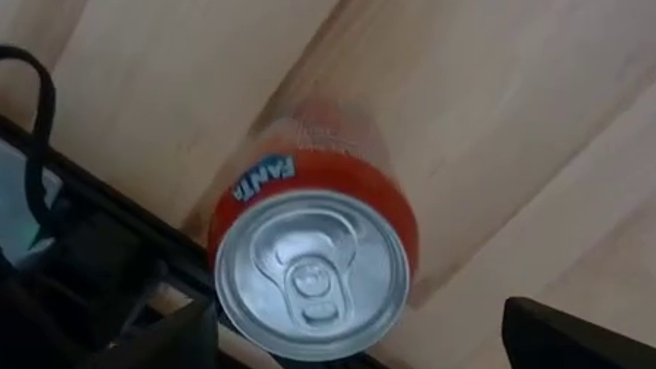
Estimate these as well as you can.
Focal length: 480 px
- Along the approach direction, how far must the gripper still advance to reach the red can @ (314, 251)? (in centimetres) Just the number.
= 2.2
